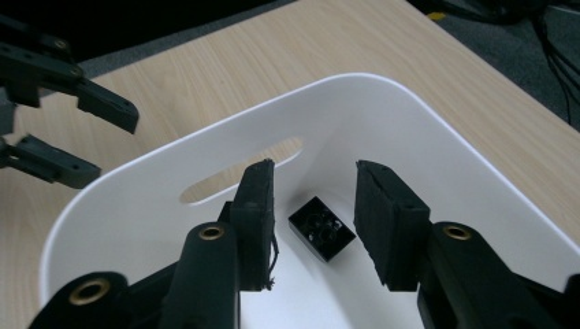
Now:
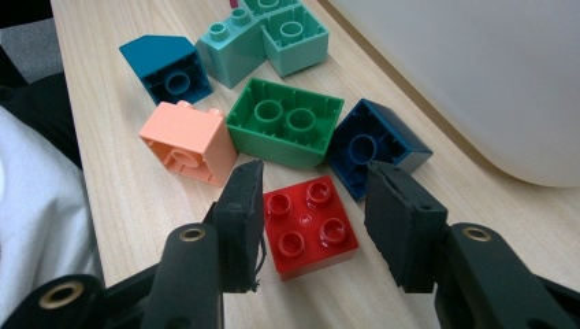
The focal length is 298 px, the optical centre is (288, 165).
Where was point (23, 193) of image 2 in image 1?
out of view
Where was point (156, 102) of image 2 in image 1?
out of view
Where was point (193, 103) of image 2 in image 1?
out of view
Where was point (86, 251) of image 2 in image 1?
out of view
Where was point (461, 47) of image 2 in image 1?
out of view
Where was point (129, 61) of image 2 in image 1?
out of view
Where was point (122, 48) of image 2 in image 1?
out of view
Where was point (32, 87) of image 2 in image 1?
out of view
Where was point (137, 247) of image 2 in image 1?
out of view
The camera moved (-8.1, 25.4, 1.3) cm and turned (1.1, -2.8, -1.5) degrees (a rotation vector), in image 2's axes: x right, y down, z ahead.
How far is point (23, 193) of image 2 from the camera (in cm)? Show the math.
Match in image 1: out of view, so can't triangulate
Depth: about 17.9 cm
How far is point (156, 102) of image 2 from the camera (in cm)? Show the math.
Match in image 1: out of view, so can't triangulate
Depth: about 15.7 cm
